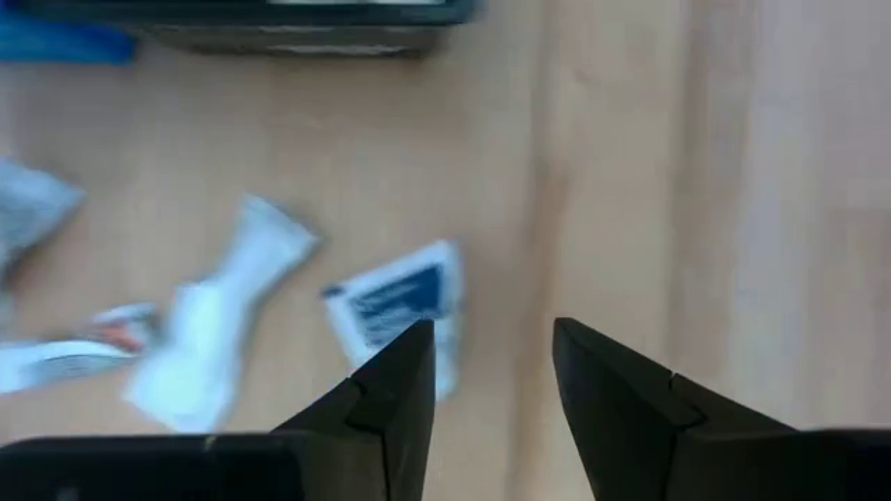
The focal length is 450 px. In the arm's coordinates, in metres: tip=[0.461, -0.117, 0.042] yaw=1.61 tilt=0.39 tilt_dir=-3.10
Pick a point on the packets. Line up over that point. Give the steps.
Packets: pixel (397, 301)
Spot straight below the gripper: (479, 316)
Error right in the picture ≈ -0.028 m
Error up in the picture ≈ 0.005 m
Picture right, in the arm's axes = (cos(yaw), sin(yaw)) = (cos(1.61), sin(1.61)) = (-0.039, 0.999)
Picture up, in the arm's axes = (-sin(yaw), cos(yaw)) = (-0.999, -0.039)
Move = error right × picture right + error up × picture up = -0.028 × (-0.039, 0.999) + 0.005 × (-0.999, -0.039) = (-0.004, -0.028) m
Target = tip + move = (0.461, -0.117) + (-0.004, -0.028) = (0.457, -0.145) m
Length of the move = √((-0.004)² + (-0.028)²) = 0.028 m
Lined up before the move (within 0.02 m)? 0.028 ≥ 0.02, so no
